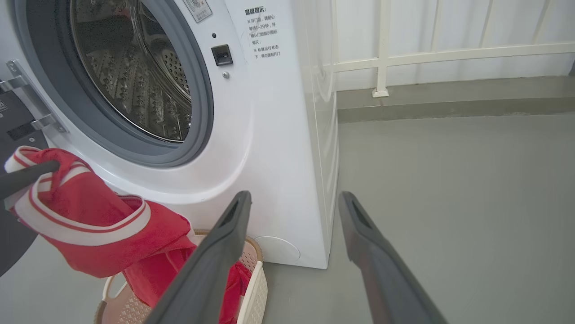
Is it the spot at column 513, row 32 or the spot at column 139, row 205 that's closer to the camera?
The spot at column 139, row 205
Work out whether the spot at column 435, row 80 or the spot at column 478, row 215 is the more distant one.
The spot at column 435, row 80
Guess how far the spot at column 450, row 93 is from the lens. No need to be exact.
976 millimetres
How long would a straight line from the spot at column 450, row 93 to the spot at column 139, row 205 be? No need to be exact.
1240 millimetres
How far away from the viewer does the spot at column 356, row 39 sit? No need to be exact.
1039 millimetres
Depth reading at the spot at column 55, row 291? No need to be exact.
624 millimetres
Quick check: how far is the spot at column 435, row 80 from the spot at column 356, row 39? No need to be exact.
469 millimetres
